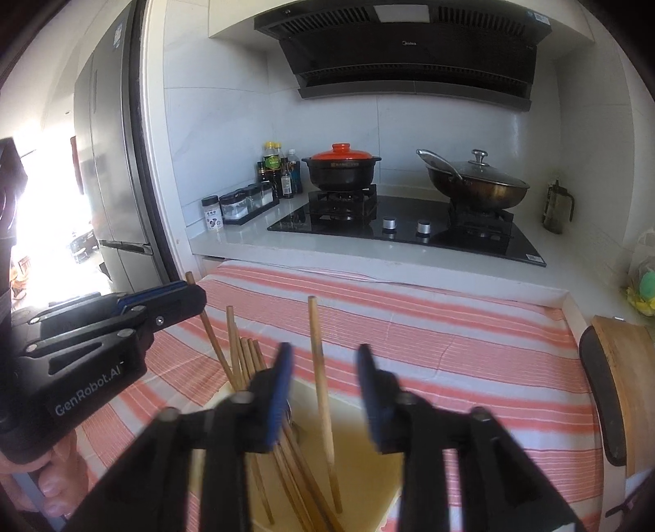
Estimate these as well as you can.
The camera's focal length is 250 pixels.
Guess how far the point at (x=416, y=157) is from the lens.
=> 84.8 centimetres or so.
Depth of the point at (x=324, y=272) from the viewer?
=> Close to 56.0 centimetres.
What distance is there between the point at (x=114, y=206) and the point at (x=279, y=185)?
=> 73.2 centimetres or so.
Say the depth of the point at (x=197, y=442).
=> Estimated at 6.6 centimetres.
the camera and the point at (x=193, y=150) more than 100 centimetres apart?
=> no
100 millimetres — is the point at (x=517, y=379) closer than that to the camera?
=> no
